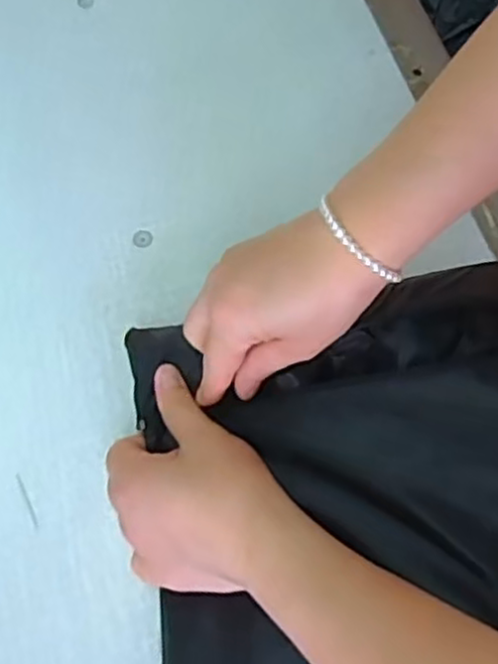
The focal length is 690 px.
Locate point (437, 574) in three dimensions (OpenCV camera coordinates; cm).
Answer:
(8.7, 10.8, 33.8)

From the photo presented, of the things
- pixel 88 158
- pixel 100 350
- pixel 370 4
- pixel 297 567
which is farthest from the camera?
pixel 370 4

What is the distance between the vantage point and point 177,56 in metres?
0.558

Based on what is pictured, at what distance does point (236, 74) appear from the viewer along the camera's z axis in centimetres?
55.7

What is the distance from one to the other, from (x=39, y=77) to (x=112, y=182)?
4.76 inches

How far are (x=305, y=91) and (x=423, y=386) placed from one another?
298mm

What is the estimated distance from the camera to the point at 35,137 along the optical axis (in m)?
0.515

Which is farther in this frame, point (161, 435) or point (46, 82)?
point (46, 82)

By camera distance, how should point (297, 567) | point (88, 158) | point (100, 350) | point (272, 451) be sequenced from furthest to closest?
point (88, 158) → point (100, 350) → point (272, 451) → point (297, 567)

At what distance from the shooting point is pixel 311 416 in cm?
37.6

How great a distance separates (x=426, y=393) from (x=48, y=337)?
24.5cm

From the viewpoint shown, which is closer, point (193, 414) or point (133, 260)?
point (193, 414)

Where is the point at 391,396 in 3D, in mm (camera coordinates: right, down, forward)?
(73, 31, 365)

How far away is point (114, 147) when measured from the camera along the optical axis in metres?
0.518

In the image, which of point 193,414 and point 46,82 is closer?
point 193,414

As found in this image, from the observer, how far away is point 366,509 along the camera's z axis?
1.173 ft

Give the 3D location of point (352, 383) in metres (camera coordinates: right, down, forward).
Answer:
(0.055, 0.025, 0.373)

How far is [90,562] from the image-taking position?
16.38 inches

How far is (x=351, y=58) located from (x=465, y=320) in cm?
29.6

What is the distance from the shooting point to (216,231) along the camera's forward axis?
1.623ft

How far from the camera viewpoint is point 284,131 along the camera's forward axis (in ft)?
1.763

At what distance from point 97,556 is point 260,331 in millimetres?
173

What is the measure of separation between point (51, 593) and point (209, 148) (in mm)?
316
